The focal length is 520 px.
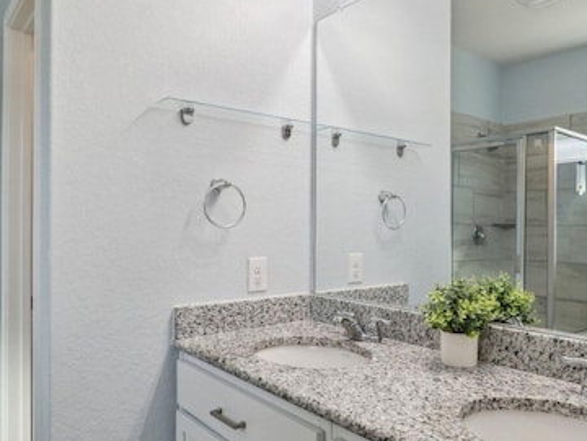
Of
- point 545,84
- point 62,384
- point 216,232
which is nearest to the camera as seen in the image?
point 545,84

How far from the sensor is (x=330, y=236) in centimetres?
198

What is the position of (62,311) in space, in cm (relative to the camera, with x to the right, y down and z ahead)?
(-64, 25, 152)

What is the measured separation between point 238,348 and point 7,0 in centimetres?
174

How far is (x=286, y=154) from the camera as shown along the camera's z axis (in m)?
1.96

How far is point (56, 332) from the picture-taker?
1509 mm

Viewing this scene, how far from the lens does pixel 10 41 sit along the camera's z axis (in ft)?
7.27

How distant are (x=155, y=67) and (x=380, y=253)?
3.16ft

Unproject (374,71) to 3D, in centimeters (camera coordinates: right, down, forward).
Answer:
(30, -54, 188)

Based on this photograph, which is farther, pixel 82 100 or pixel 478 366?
pixel 82 100

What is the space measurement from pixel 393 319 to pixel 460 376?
1.47 feet

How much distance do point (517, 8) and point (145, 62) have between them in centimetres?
111

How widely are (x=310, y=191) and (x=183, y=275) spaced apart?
59cm

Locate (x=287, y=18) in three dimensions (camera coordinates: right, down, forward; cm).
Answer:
(-2, -76, 199)

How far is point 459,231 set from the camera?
1543 millimetres

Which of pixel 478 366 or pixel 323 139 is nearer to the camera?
pixel 478 366

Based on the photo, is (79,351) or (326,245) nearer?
(79,351)

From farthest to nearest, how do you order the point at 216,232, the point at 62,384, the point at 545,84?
the point at 216,232, the point at 62,384, the point at 545,84

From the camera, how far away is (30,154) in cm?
221

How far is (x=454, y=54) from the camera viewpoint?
156 cm

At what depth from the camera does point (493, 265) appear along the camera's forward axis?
1.43 m

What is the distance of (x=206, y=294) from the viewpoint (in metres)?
1.77

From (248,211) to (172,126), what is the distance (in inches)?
15.2
